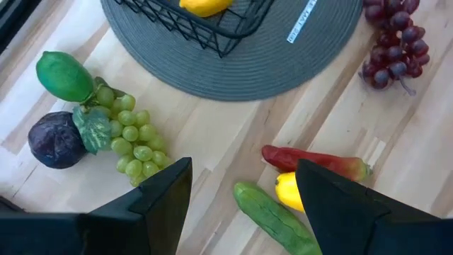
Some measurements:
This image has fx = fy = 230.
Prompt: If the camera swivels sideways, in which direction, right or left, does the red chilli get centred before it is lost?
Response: right

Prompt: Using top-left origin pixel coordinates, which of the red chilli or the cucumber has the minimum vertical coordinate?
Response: the red chilli

